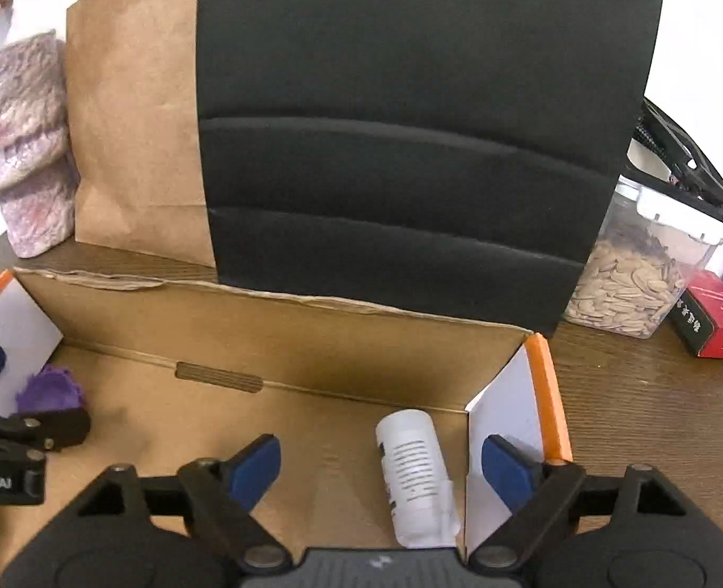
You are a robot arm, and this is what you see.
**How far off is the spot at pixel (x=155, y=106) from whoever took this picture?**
247 mm

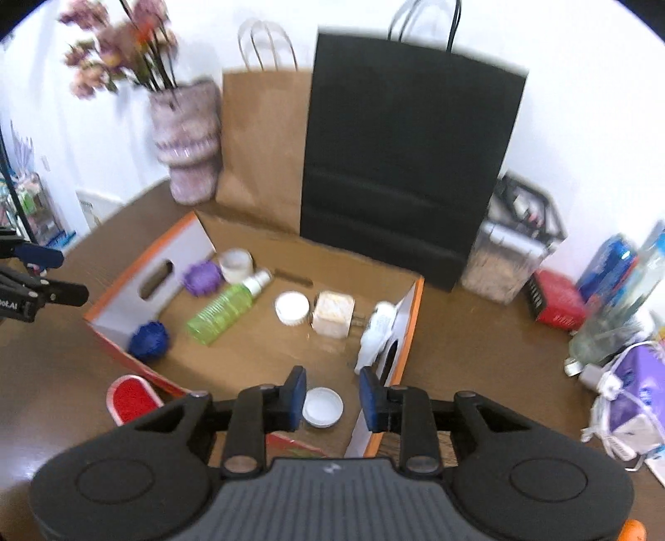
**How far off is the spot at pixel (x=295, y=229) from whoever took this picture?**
508 mm

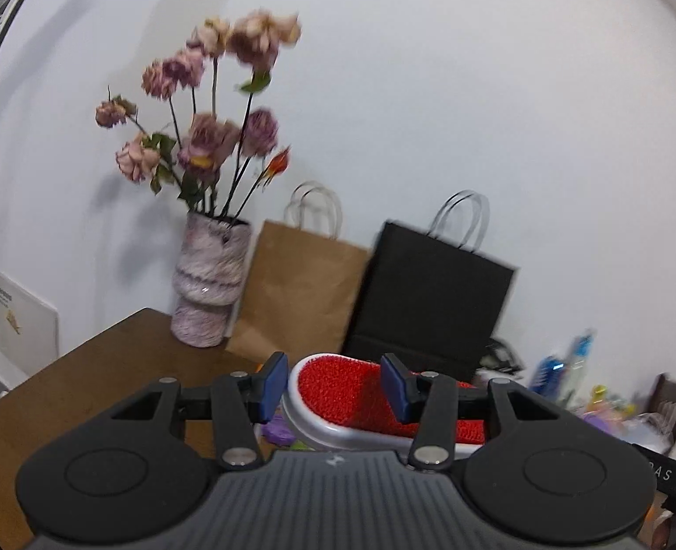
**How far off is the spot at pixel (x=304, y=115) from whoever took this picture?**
595 mm

